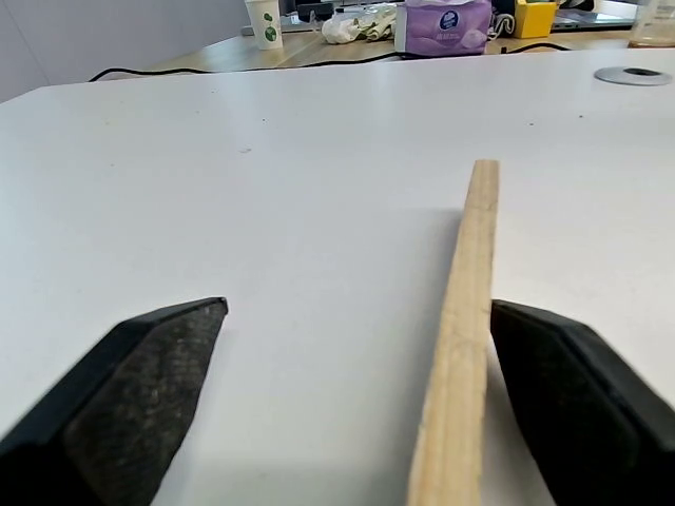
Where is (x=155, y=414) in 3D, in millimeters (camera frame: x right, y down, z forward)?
(-39, 29, 66)

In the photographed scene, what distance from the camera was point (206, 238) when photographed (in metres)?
0.160

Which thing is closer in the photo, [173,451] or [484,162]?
[173,451]

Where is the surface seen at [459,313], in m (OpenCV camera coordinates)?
(0.030, 0.010, 0.084)

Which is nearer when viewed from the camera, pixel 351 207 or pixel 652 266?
pixel 652 266

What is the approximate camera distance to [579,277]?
0.391 ft

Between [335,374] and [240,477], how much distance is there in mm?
36

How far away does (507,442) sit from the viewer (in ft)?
0.276

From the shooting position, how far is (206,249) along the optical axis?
0.154 m

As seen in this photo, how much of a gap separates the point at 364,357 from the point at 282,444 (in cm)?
3.5

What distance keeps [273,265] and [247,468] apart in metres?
0.079

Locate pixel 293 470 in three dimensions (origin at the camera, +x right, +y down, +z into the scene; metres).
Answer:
(-0.014, 0.050, 0.082)

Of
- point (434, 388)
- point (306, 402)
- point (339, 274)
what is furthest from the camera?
point (339, 274)

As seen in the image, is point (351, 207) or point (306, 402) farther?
point (351, 207)

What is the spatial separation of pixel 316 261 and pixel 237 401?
63 millimetres

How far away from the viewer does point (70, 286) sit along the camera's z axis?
0.472ft

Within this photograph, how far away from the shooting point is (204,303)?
0.089 metres

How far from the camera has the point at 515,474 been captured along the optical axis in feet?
0.257

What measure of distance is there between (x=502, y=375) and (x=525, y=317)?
0.025 metres

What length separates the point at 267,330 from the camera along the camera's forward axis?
0.115 m

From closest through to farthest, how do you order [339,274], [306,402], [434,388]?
1. [434,388]
2. [306,402]
3. [339,274]

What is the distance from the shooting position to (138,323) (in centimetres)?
6.9
